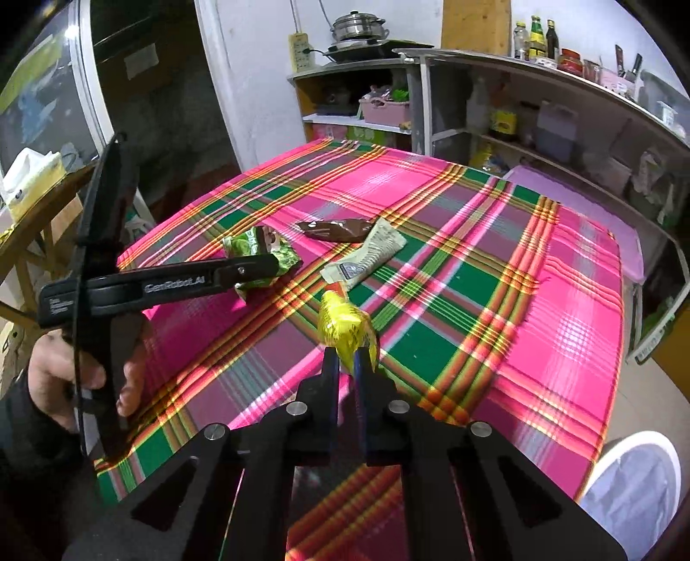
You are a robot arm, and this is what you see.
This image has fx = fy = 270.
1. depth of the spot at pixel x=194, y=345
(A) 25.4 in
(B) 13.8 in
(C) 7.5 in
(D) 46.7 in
C
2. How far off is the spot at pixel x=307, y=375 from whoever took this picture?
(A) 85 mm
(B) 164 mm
B
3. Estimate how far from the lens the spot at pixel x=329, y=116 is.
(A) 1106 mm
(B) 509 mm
A
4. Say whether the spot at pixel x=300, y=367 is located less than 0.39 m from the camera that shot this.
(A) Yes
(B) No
A
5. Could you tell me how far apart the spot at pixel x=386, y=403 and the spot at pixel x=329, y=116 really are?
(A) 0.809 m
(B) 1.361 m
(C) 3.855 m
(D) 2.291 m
B
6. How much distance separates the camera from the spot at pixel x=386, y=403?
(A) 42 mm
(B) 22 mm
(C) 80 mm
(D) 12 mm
C
